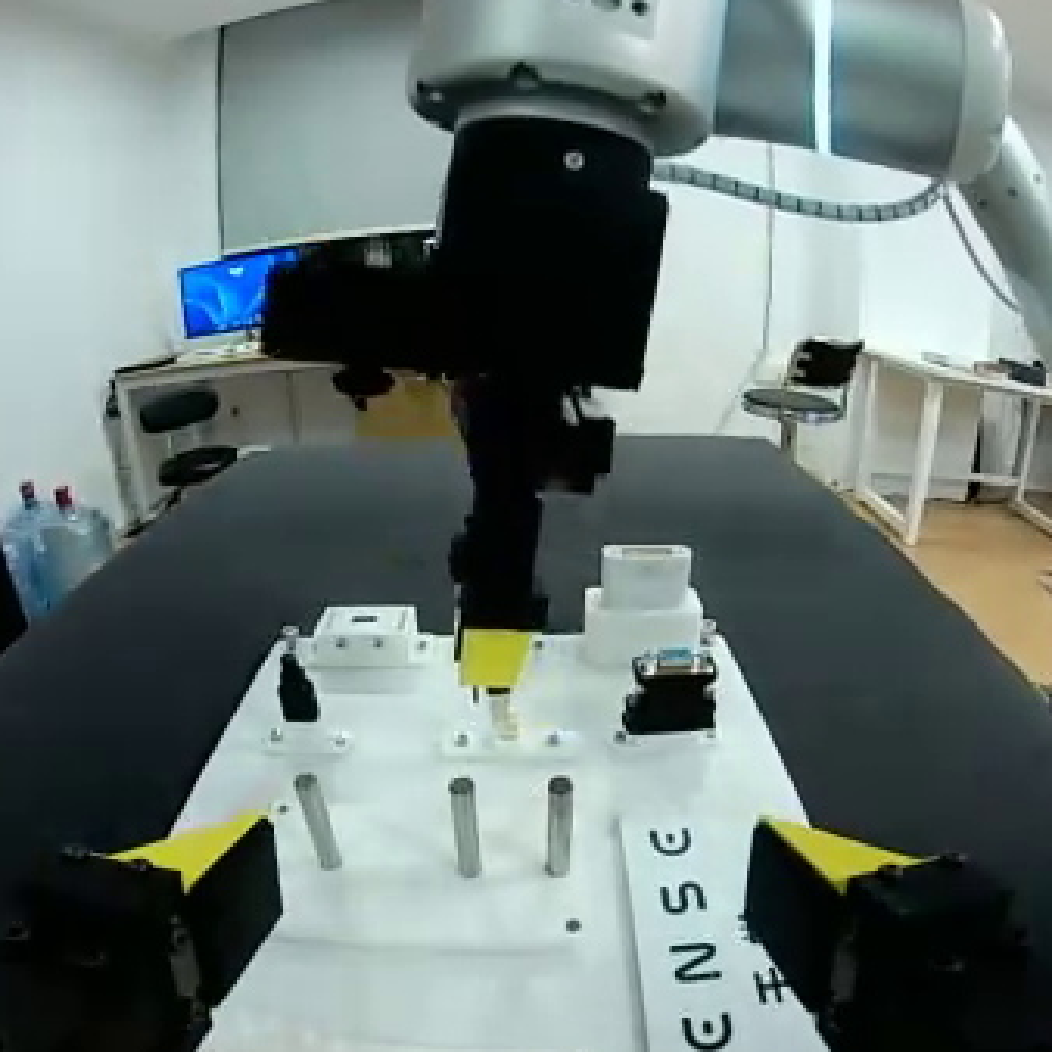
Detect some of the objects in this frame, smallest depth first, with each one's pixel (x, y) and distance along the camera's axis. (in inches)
metal peg: [462, 792], 7.6 in
metal peg: [309, 795], 7.7 in
white plastic block: [614, 636], 13.0 in
black stool: [169, 412], 79.1 in
computer monitor: [222, 297], 101.4 in

